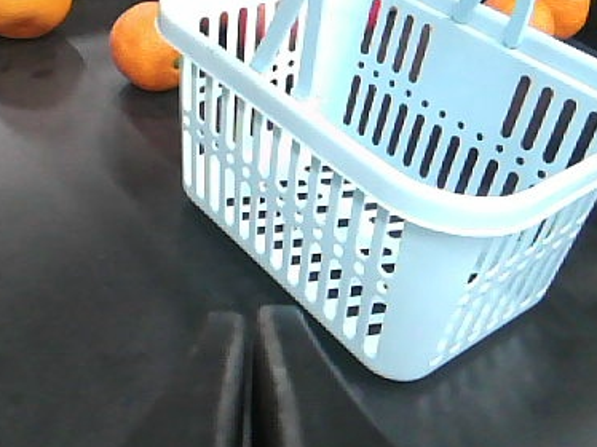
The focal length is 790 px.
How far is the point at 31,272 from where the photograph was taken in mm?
498

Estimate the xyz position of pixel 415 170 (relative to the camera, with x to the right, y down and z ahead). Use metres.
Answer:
(0.086, -0.040, 0.598)

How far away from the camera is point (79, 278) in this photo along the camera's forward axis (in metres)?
0.500

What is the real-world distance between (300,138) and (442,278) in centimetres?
9.8

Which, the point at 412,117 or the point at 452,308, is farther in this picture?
the point at 412,117

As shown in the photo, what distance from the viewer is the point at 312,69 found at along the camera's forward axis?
388 mm

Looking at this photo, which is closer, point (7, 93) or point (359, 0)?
point (359, 0)

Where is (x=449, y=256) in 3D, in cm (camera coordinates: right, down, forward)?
(7.1, 1.5, 38.8)

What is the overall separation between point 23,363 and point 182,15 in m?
0.222

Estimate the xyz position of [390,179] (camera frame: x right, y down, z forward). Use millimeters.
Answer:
(41, -20, 363)

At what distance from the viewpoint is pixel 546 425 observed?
46.5 centimetres

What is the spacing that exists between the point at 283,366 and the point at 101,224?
0.463m

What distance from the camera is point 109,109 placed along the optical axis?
0.653 metres

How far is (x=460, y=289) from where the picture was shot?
0.409m

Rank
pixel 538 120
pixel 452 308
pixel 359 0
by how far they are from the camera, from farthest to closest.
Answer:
1. pixel 538 120
2. pixel 359 0
3. pixel 452 308

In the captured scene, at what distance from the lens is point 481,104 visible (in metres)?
0.541

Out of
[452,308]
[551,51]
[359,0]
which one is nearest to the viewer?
[452,308]

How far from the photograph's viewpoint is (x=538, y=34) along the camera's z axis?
50.3 cm

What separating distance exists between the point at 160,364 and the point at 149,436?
1.257 feet

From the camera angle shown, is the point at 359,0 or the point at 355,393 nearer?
the point at 355,393

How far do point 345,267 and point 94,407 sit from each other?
0.501 ft

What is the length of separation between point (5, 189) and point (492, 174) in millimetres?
349

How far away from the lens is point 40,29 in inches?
27.88
